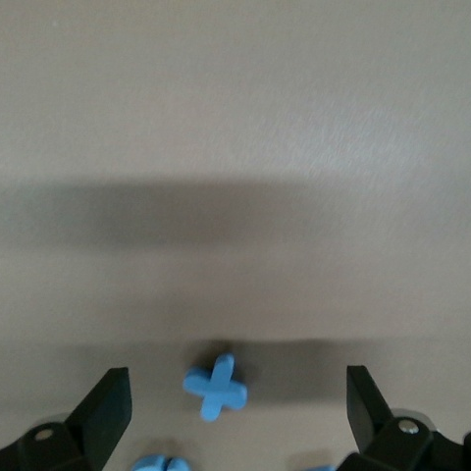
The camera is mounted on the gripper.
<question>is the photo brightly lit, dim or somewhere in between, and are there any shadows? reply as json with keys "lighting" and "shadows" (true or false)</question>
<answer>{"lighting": "in between", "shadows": true}</answer>
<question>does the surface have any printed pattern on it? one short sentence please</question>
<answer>no, it's a plain greyish-beige surface with just shadows and a soft sheen on it.</answer>
<question>Which way is the small blue foam cross-shaped letter at pixel 215,386, left or right of the gripper jaws?</question>
<answer>Left.</answer>
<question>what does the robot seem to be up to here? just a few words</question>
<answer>picking up small blue pieces</answer>
